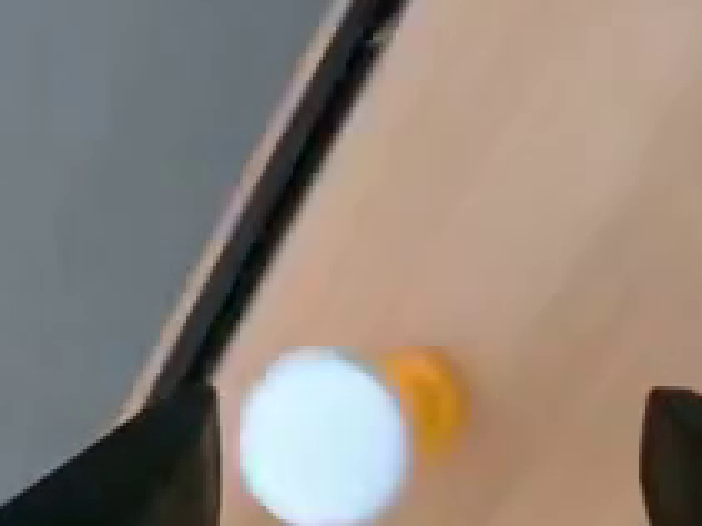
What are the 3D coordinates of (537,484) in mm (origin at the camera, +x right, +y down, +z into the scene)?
(36, 43, 209)

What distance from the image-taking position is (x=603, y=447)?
206 mm

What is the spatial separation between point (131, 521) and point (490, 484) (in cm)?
14.4

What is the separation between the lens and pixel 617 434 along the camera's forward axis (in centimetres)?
20.5

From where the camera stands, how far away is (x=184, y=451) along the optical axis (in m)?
0.090

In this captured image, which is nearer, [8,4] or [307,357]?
[307,357]

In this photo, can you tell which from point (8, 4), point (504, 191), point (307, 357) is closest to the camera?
point (307, 357)

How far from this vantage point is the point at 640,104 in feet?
0.672

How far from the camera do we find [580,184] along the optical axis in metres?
0.208

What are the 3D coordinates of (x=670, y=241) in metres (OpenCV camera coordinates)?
(0.060, -0.004, 0.203)

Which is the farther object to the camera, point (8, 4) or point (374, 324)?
point (8, 4)

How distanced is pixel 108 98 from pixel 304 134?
3.470ft

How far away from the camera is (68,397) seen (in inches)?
49.54

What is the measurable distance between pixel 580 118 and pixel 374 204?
1.72 inches

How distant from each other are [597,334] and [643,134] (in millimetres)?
39

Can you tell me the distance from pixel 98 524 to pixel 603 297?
5.79 inches

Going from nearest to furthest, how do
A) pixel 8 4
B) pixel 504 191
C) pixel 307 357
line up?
pixel 307 357 → pixel 504 191 → pixel 8 4

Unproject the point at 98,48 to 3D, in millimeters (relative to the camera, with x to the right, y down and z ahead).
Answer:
(-296, -251, 1257)

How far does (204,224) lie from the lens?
1.214 metres

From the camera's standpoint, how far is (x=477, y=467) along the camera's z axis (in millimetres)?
212

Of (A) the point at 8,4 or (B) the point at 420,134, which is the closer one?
(B) the point at 420,134

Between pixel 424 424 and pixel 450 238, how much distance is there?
1.46 inches

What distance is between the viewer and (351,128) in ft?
0.719
